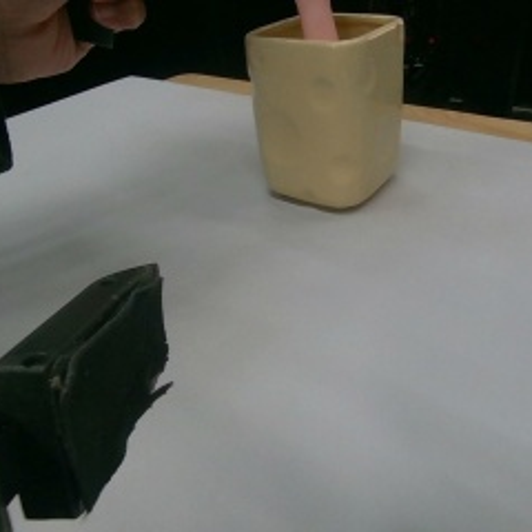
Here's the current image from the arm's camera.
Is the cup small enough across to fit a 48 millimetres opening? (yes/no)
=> no
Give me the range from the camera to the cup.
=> approximately 276 millimetres
